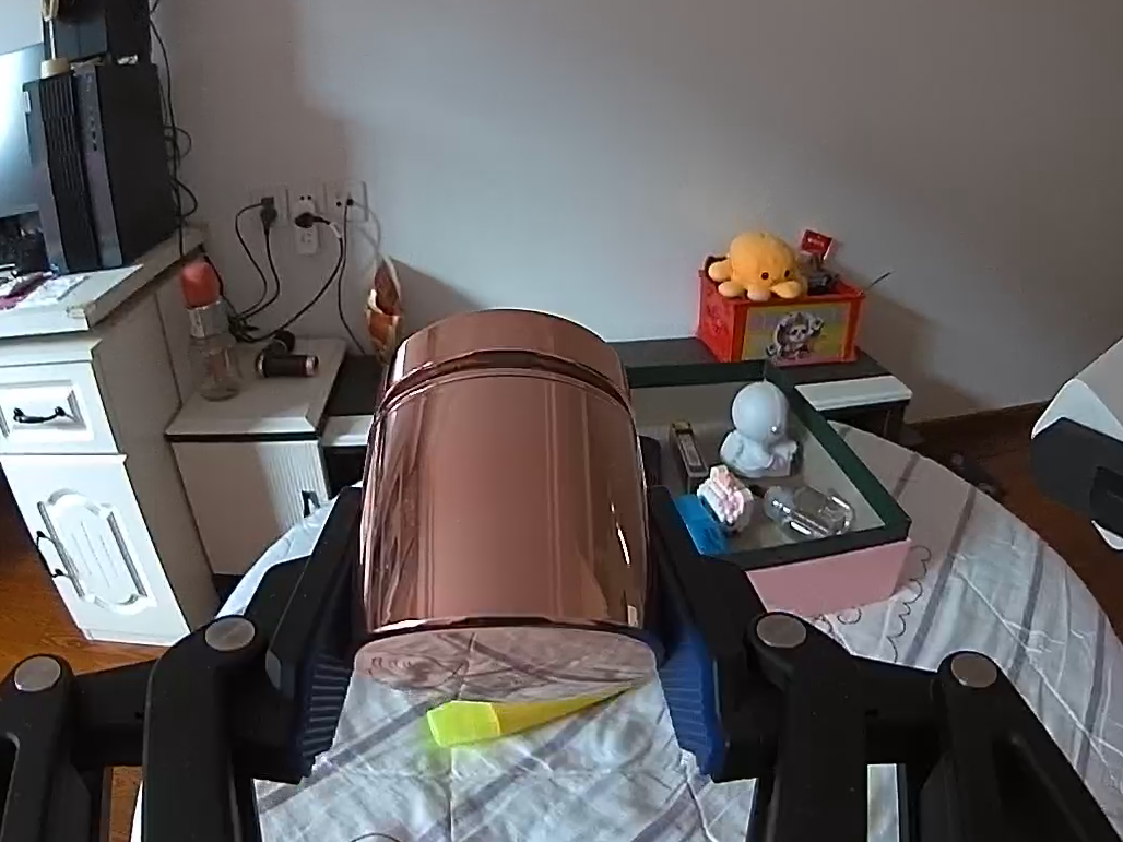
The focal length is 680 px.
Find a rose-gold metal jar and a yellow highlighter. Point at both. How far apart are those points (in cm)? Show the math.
Rose-gold metal jar: pixel (504, 506), depth ≈ 8.6 cm
Yellow highlighter: pixel (461, 722), depth ≈ 27.8 cm
Gap in the image plane ≈ 16.2 cm
Depth gap = 27.8 - 8.6 = 19.2 cm
Total distance = √(gap in the image plane² + depth gap²) = √(16.2² + 19.2²) = 25.1 cm
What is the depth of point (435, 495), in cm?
8.9
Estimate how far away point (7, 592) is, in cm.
121.4
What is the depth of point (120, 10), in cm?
101.8
